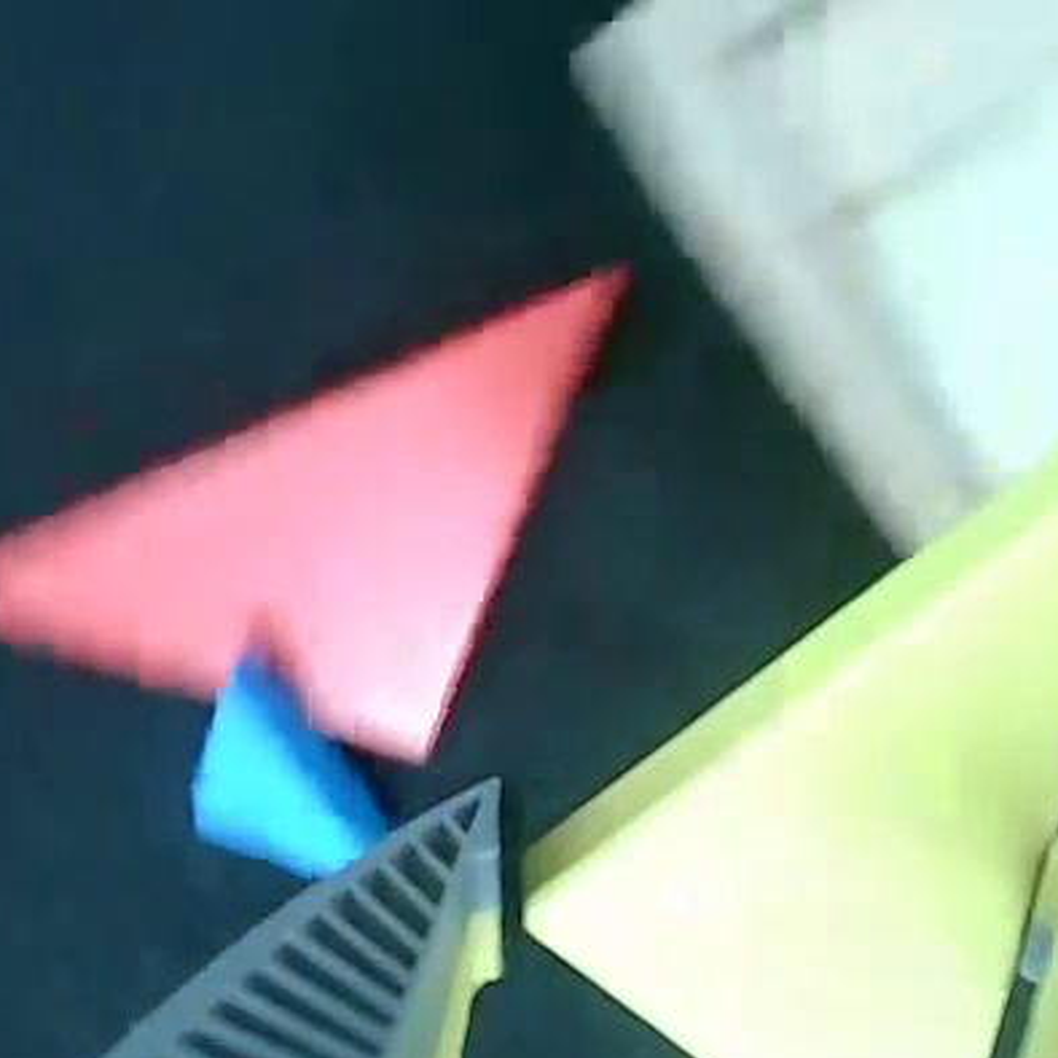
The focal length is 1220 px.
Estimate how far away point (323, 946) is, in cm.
7.3
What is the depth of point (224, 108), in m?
0.14
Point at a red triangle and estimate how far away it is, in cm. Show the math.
Pixel: (320, 565)
Edges: (278, 411), (429, 752)
Size in pixels = √((429 − 278)² + (752 − 411)²) = 373 px
True size ≈ 5.2 cm
Depth = focal length × true size / size in pixels = 1220 × 5.2 / 373 = 17.0 cm
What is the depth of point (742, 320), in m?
0.15
